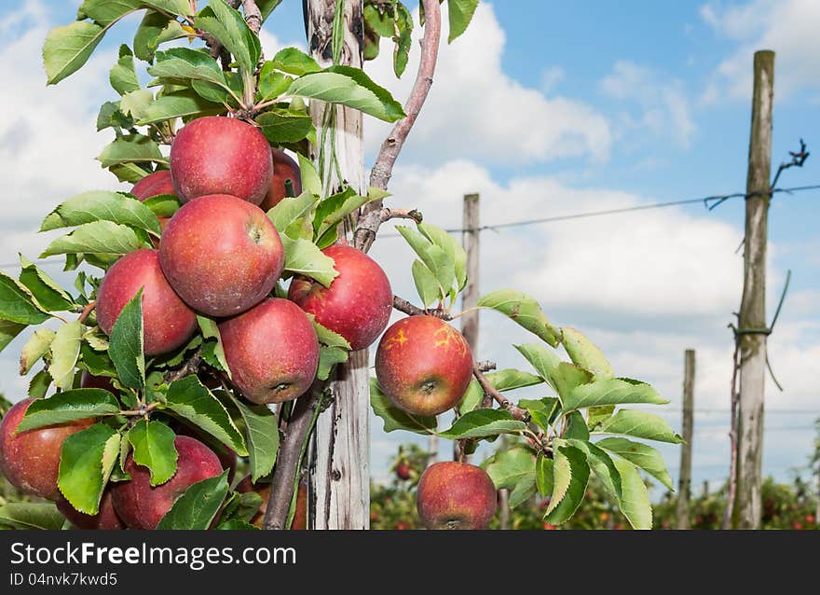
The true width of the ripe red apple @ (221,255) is 77 mm.
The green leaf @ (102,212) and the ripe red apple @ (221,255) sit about 107 mm from each other.
